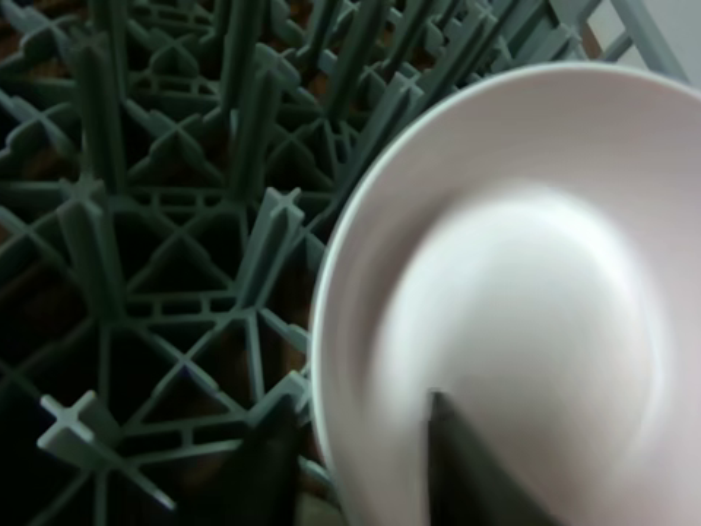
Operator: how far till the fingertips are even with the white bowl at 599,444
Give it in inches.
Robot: 0.6 in
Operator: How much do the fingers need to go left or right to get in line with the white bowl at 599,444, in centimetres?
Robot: 6.0 cm right
